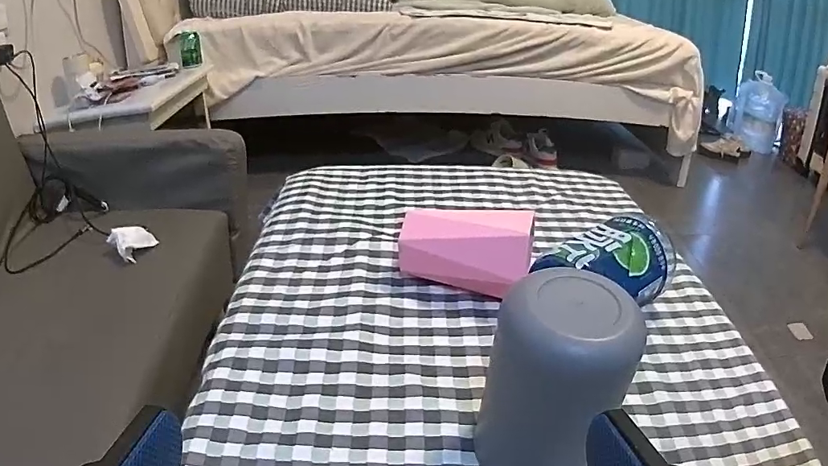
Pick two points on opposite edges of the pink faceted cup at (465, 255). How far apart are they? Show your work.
Actual size ~ 6.0 cm
Edge pixels: (465, 290), (466, 209)
Apparent size = sqrt((466 - 465)**2 + (290 - 209)**2) = 81 px
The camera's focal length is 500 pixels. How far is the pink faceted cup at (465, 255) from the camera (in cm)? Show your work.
Depth = focal length * actual size / apparent size = 500 * 6.0 / 81 = 37.0 cm
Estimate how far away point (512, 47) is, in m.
1.51
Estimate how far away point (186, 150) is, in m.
0.91
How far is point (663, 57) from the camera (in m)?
1.47
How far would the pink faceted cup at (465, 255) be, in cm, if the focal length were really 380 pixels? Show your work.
Depth = focal length * actual size / apparent size = 380 * 6.0 / 81 = 28.1 cm
